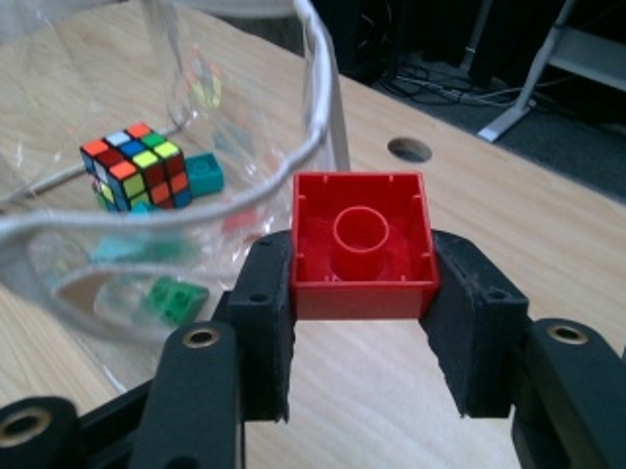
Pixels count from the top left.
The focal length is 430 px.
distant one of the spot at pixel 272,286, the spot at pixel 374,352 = The spot at pixel 374,352
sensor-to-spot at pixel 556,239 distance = 39 cm
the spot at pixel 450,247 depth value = 9 cm
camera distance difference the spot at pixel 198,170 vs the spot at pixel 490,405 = 30 cm
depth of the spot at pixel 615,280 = 36 cm
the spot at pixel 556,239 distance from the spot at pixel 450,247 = 36 cm
